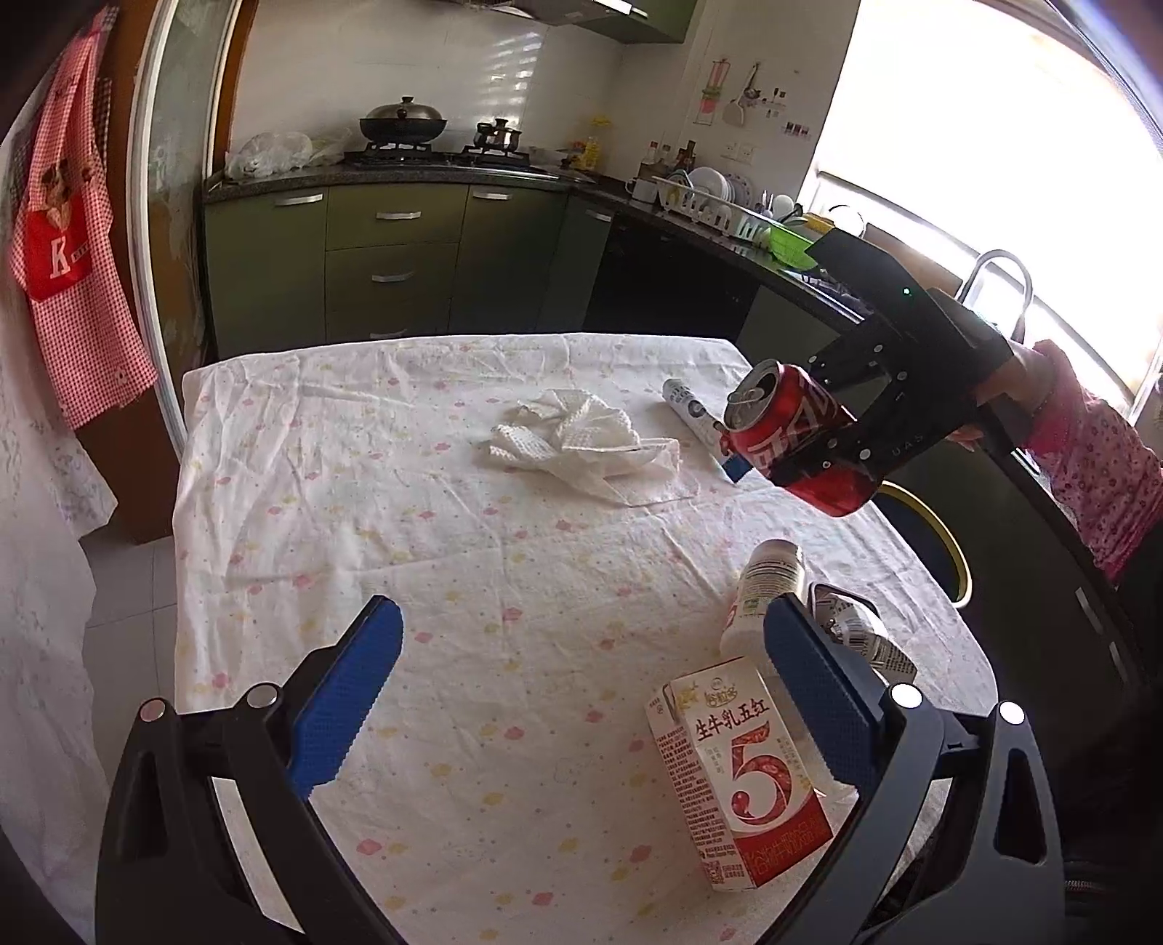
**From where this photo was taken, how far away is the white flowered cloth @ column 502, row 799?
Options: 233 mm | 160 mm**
160 mm

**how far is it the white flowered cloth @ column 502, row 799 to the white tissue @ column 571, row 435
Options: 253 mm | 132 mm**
253 mm

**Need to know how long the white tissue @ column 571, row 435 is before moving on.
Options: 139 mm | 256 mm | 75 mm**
139 mm

